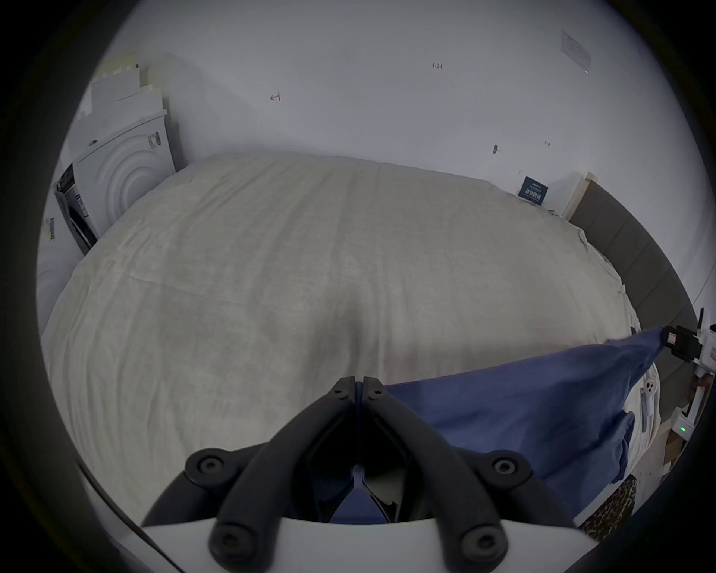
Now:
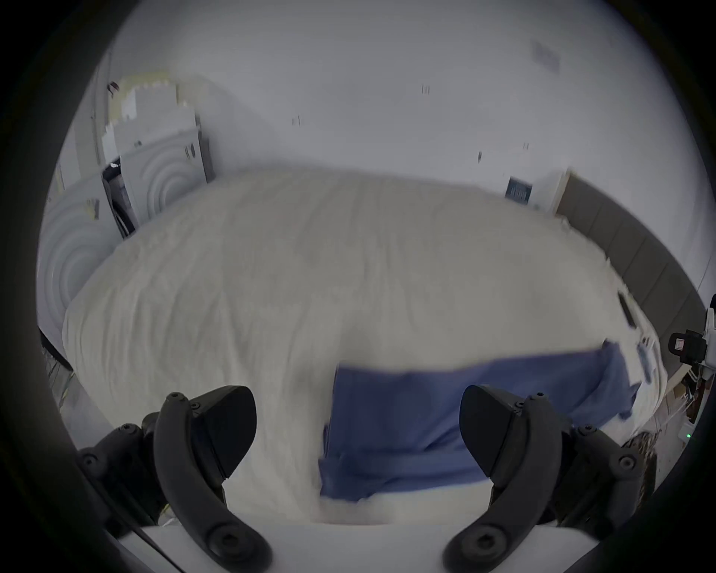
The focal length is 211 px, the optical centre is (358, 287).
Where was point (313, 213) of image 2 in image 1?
[279, 235]
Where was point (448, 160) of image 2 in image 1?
[458, 151]
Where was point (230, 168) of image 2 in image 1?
[203, 156]
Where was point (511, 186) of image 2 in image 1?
[525, 186]
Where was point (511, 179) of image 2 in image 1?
[526, 179]
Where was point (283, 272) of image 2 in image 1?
[229, 356]
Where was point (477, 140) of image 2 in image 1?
[494, 131]
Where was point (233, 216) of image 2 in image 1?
[181, 236]
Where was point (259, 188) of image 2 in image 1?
[223, 186]
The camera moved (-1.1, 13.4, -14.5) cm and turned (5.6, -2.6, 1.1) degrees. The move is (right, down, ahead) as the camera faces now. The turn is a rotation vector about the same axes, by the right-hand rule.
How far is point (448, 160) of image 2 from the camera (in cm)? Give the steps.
Same point in image 1: (458, 151)
Lens distortion: too large to triangulate
Depth ≈ 91.3 cm
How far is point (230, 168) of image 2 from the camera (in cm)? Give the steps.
Same point in image 1: (203, 156)
Lens distortion: too large to triangulate
Depth ≈ 104.2 cm
